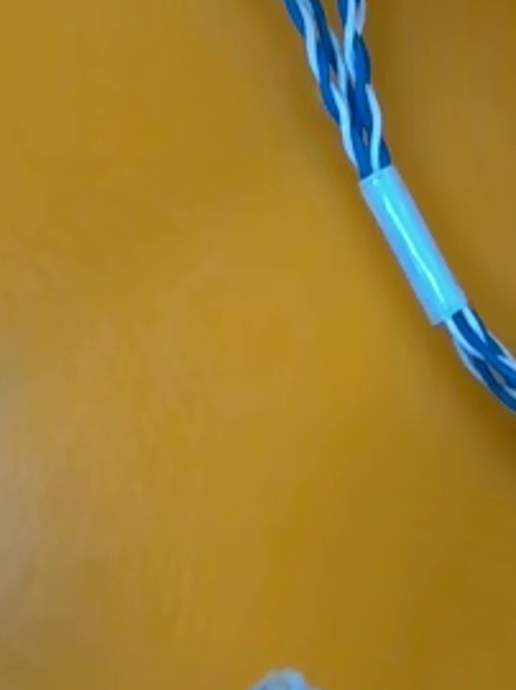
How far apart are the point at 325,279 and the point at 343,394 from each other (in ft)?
0.050

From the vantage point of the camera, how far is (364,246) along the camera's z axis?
12.9 cm

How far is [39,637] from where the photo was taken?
0.457 ft

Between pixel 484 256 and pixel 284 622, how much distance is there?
55mm

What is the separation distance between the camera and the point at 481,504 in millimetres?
133

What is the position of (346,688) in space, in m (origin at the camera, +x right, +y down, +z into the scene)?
(0.012, 0.046, 0.137)

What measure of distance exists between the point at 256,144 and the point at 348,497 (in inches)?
1.87

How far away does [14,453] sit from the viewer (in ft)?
0.447

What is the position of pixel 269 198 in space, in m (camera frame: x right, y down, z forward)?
(0.002, -0.019, 0.129)

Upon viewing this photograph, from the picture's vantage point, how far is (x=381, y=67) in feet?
0.415

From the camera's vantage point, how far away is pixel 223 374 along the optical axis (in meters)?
0.133

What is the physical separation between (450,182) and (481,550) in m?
0.049

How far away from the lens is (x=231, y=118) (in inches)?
5.06

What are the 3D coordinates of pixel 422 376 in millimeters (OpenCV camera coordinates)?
(22, 4, 131)

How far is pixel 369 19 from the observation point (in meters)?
0.126

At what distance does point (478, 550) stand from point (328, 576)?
0.067 ft

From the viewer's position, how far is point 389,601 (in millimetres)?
135

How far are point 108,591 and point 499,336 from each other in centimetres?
6.2
